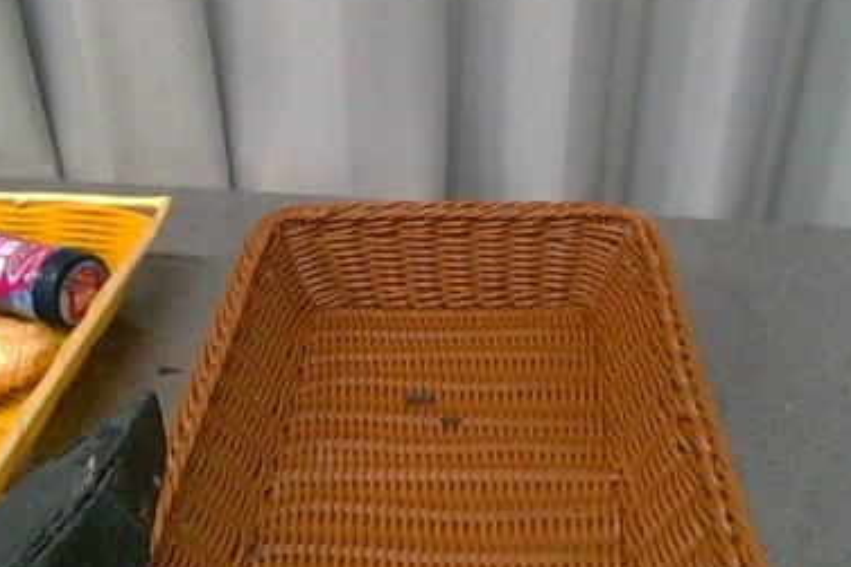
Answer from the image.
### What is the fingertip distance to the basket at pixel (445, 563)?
The fingertips are 33.2 cm from the basket at pixel (445, 563).

